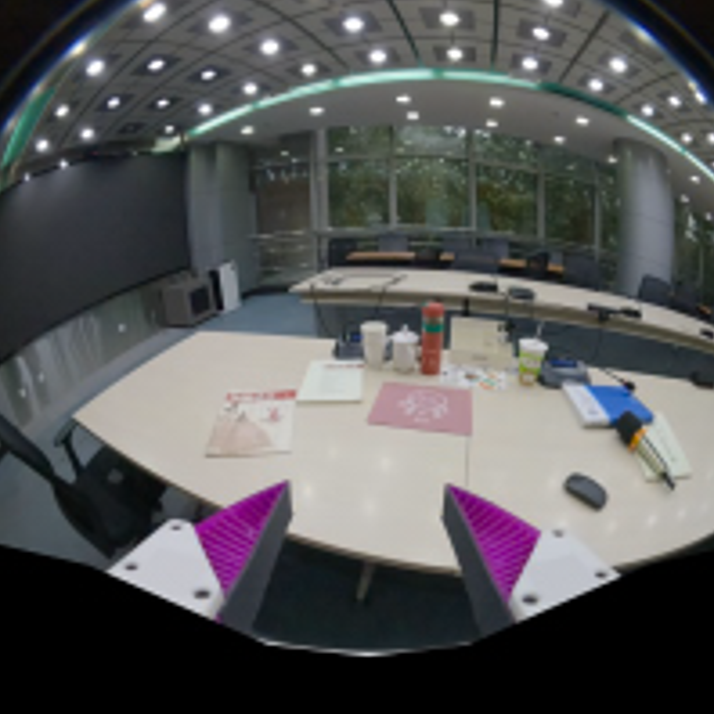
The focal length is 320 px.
In camera coordinates, the surface at x=557, y=333 has a depth of 2.2 meters.
The range from the camera to the surface at x=243, y=167 is 4.7 meters.
Between the surface at x=470, y=452 and the surface at x=167, y=293, the more distant from the lens is the surface at x=167, y=293.
The distance from the camera to the surface at x=495, y=117 is 3.3 meters.
From the look of it, the surface at x=236, y=495 is 0.6 meters from the camera.
